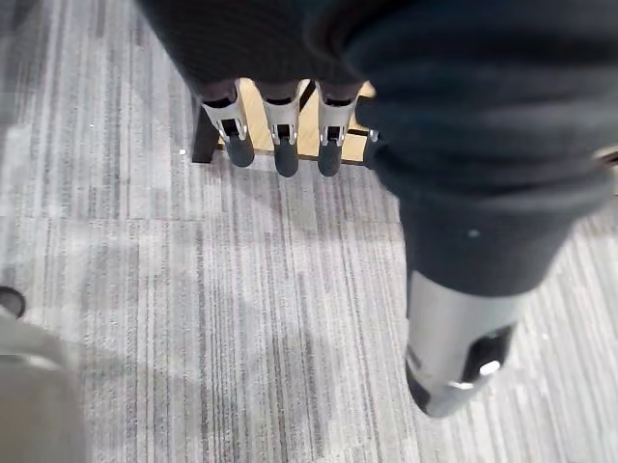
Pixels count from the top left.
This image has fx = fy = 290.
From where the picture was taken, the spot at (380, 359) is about 22.3 in away.
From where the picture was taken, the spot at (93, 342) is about 15.4 in away.
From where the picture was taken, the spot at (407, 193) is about 2.9 in away.
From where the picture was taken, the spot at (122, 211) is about 17.4 in away.
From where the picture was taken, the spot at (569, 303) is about 32.1 in away.
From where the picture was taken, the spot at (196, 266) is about 18.4 in away.
